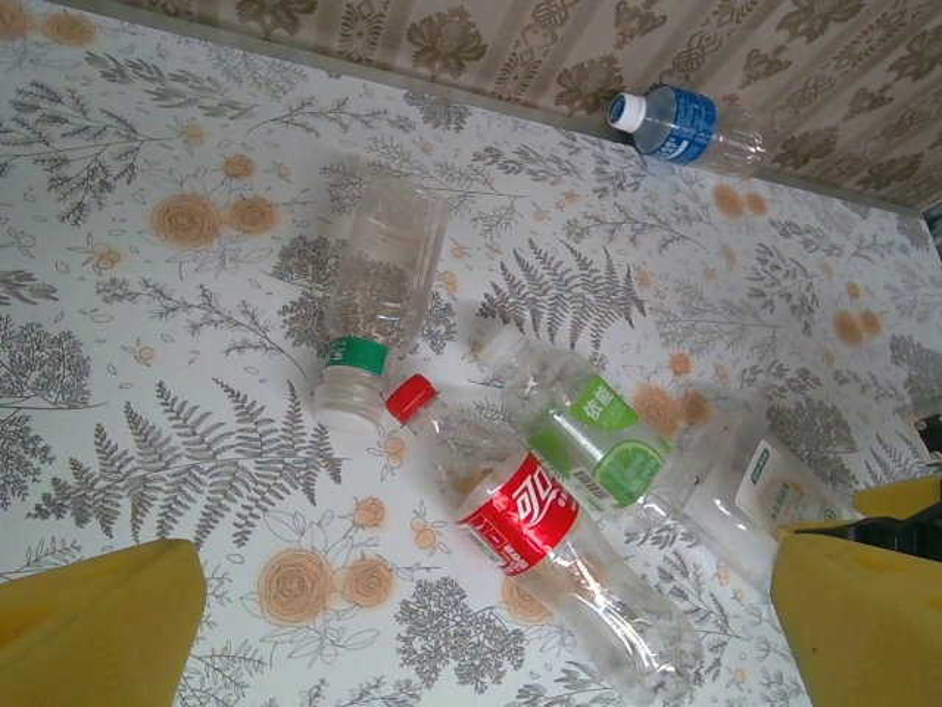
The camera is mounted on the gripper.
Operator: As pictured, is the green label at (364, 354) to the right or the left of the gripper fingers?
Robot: Left.
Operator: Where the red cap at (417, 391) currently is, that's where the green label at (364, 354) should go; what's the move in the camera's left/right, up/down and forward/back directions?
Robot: Right: 3.0 cm, down: 2.2 cm, forward: 0.8 cm.
